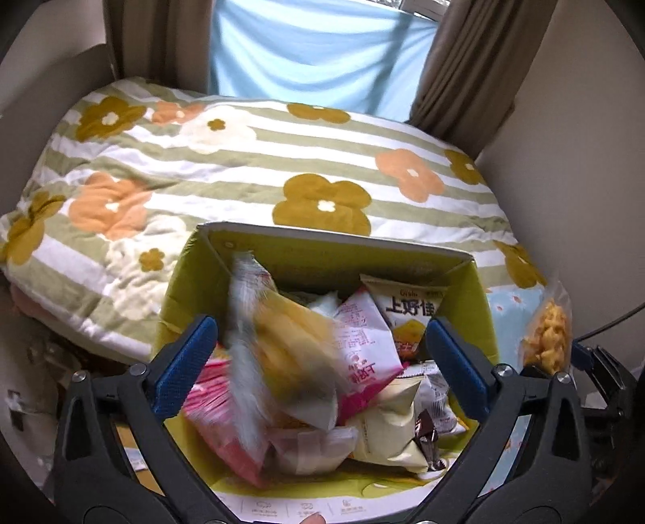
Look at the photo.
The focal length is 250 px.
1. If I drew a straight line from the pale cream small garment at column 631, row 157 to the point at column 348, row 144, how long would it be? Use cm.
not found
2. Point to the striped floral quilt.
column 249, row 177
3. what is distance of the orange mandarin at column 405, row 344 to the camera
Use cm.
not found
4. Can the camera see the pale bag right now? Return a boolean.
true
